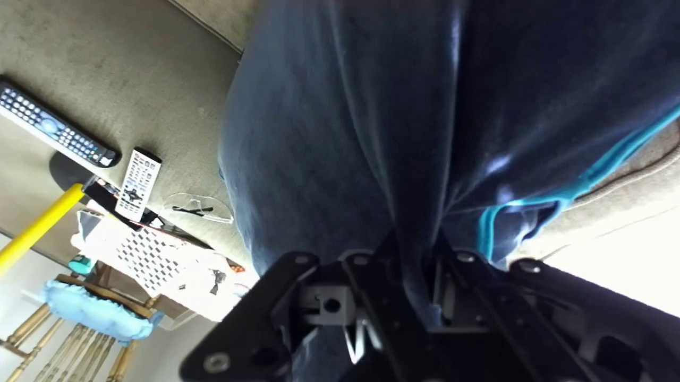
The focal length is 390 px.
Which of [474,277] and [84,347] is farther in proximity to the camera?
[84,347]

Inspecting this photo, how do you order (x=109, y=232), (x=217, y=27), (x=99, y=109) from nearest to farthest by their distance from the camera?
(x=99, y=109)
(x=217, y=27)
(x=109, y=232)

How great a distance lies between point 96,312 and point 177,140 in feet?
4.57

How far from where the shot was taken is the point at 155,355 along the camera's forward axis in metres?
2.23

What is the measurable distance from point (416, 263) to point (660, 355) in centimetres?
6.6

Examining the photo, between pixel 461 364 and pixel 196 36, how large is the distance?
0.86 m

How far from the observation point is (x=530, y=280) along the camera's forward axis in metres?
0.12

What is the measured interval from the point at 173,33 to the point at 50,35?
19.8cm

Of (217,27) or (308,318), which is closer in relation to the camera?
(308,318)

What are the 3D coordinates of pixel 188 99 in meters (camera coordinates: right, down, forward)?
(-0.292, -0.178, 0.741)

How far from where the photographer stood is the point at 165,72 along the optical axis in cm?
72.6

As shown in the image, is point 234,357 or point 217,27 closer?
point 234,357

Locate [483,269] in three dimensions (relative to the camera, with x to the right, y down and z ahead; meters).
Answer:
(0.044, 0.024, 0.123)

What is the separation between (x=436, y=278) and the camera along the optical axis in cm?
13.8

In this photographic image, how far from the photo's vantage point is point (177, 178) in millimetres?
752

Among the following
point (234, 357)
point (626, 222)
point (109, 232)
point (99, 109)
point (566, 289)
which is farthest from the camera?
point (109, 232)

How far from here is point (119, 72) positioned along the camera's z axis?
2.266 ft

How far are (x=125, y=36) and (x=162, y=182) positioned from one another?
0.885 ft

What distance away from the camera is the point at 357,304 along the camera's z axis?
0.11 meters

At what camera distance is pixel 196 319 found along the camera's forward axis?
2338 millimetres

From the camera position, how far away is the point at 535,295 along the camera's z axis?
11.3cm

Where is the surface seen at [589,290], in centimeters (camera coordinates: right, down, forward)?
(7.0, 2.8, 11.0)
